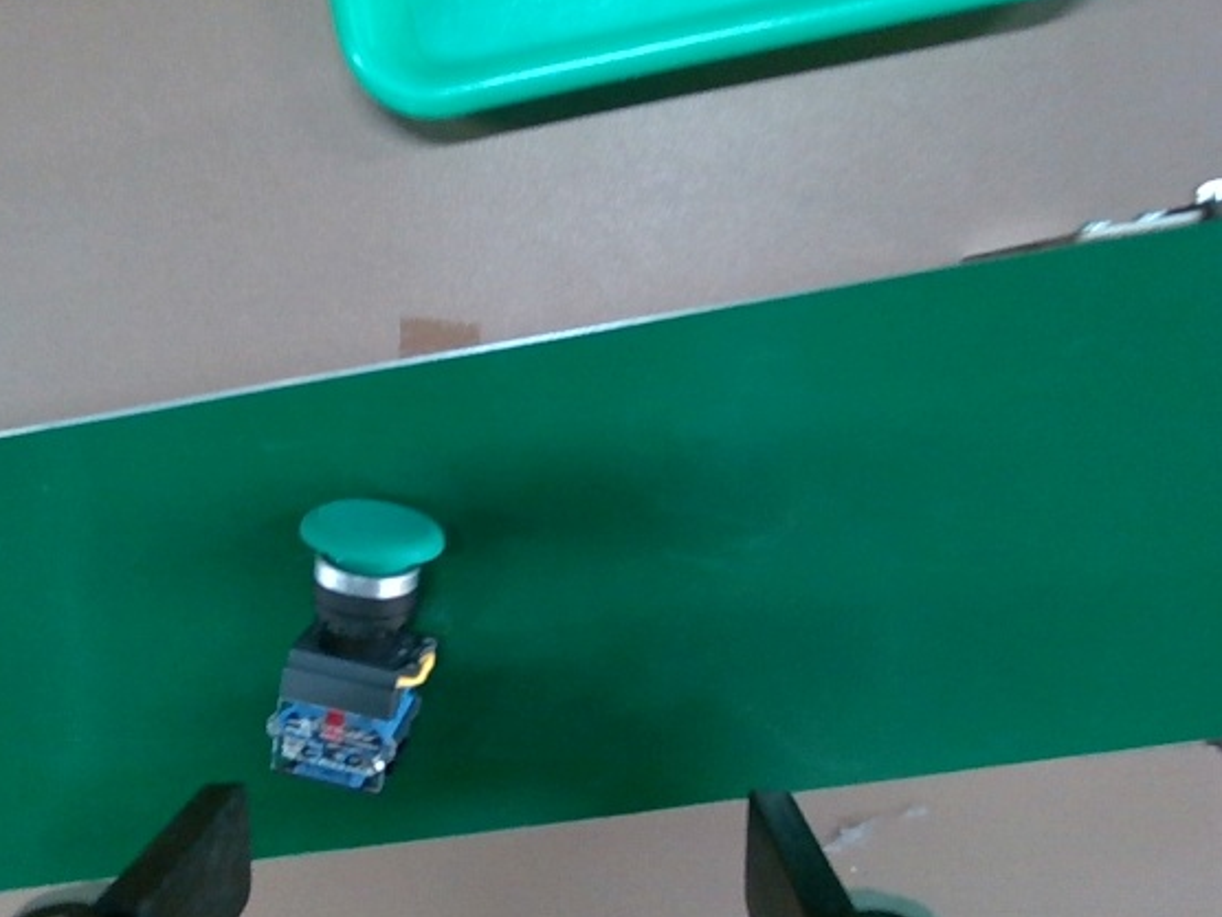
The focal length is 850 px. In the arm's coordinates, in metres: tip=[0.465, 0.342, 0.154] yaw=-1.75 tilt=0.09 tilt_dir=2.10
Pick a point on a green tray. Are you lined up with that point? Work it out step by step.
Green tray: pixel (436, 42)
Going straight down, the gripper lands at: (543, 649)
Error right in the image ≈ -0.037 m
Error up in the image ≈ 0.191 m
Image right, in the arm's axes = (cos(yaw), sin(yaw)) = (cos(-1.75), sin(-1.75)) = (-0.178, -0.984)
Image up, in the arm's axes = (-sin(yaw), cos(yaw)) = (0.984, -0.178)
Move = error right * image right + error up * image up = -0.037 * (-0.178, -0.984) + 0.191 * (0.984, -0.178) = (0.195, 0.002) m
New position = tip + move = (0.465, 0.342) + (0.195, 0.002) = (0.660, 0.344) m
Length of the move = sqrt(0.195^2 + 0.002^2) = 0.195 m
Lined up (within 0.02 m)? 0.195 >= 0.02, so no
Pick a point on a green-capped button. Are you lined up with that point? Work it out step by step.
Green-capped button: pixel (368, 537)
Going straight down, the gripper lands at: (543, 649)
Error right in the image ≈ -0.047 m
Error up in the image ≈ 0.036 m
Image right, in the arm's axes = (cos(yaw), sin(yaw)) = (cos(-1.75), sin(-1.75)) = (-0.178, -0.984)
Image up, in the arm's axes = (-sin(yaw), cos(yaw)) = (0.984, -0.178)
Move = error right * image right + error up * image up = -0.047 * (-0.178, -0.984) + 0.036 * (0.984, -0.178) = (0.044, 0.040) m
New position = tip + move = (0.465, 0.342) + (0.044, 0.040) = (0.509, 0.382) m
Length of the move = sqrt(0.044^2 + 0.040^2) = 0.059 m
Lined up (within 0.02 m)? 0.059 >= 0.02, so no
